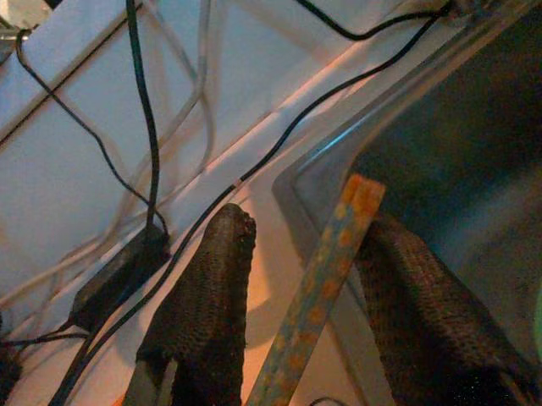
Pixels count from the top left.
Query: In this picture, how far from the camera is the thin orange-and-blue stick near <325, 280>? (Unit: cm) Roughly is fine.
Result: 9 centimeters
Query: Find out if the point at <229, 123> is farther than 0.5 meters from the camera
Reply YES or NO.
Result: NO
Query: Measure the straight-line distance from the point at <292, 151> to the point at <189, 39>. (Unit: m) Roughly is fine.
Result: 0.15 meters
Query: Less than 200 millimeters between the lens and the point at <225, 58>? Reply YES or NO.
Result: NO
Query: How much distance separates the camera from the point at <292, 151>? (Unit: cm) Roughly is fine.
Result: 37 centimeters
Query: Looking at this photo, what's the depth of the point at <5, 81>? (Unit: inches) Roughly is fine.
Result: 12 inches
